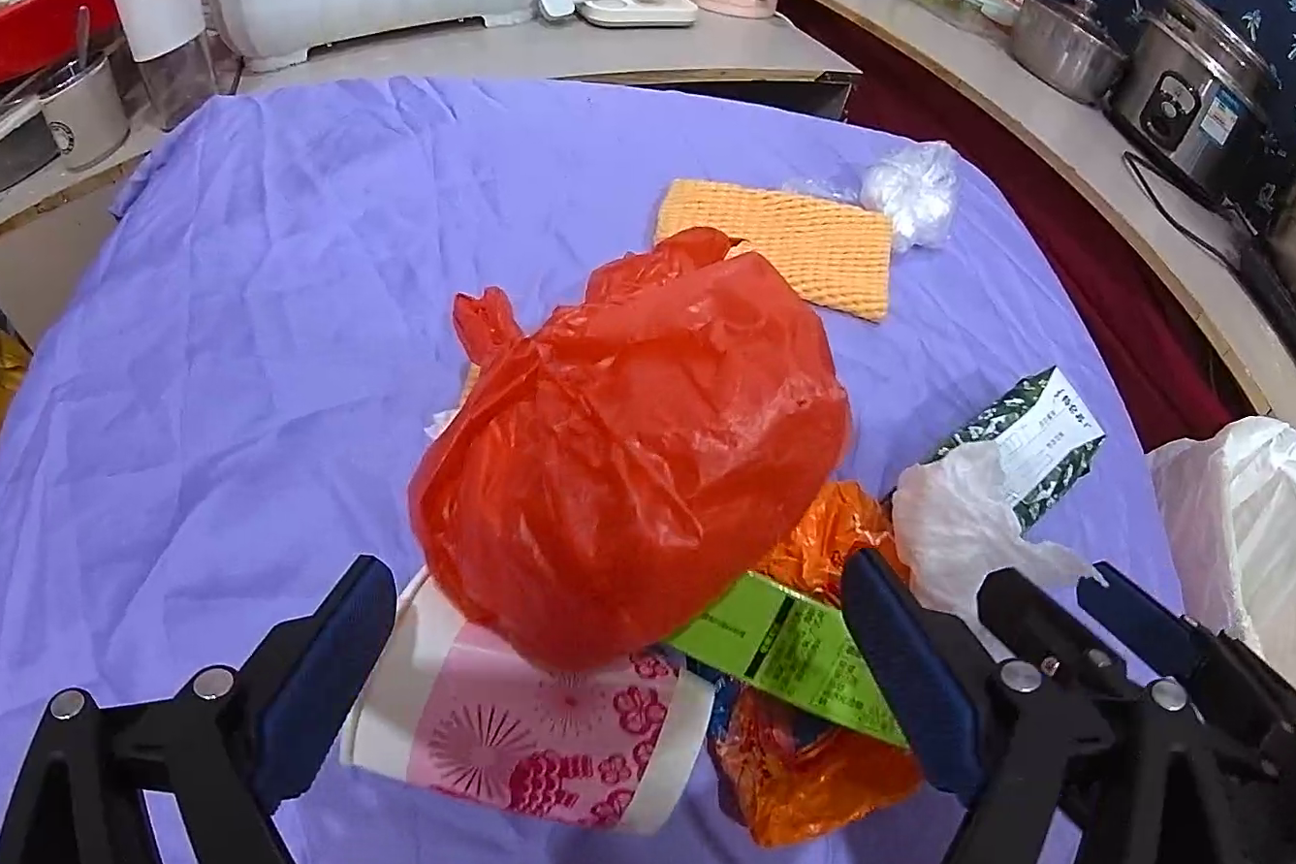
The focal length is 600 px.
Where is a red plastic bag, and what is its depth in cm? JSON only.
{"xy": [624, 454], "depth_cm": 10.2}
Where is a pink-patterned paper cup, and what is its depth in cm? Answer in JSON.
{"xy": [453, 713], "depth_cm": 12.5}
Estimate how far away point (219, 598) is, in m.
0.174
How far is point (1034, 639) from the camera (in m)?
0.112
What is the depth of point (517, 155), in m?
0.344
